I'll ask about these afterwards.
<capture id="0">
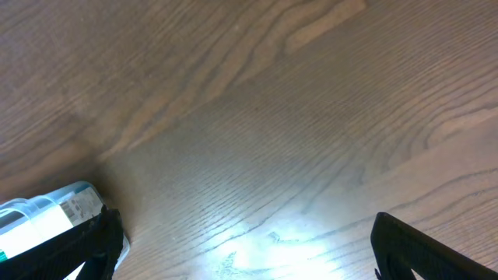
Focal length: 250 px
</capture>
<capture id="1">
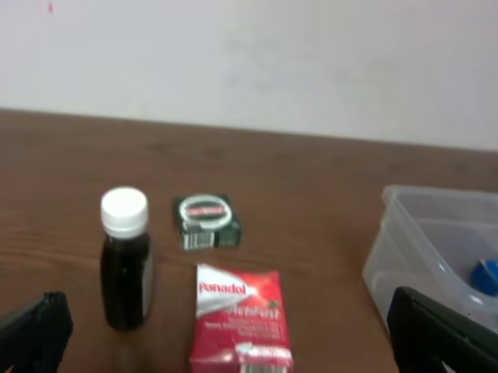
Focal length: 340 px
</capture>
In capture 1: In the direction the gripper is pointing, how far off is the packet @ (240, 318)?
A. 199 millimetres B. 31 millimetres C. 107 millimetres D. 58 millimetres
C
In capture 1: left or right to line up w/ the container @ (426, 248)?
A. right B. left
A
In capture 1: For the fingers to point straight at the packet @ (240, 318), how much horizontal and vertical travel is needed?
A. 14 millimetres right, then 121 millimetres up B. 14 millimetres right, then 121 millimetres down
B
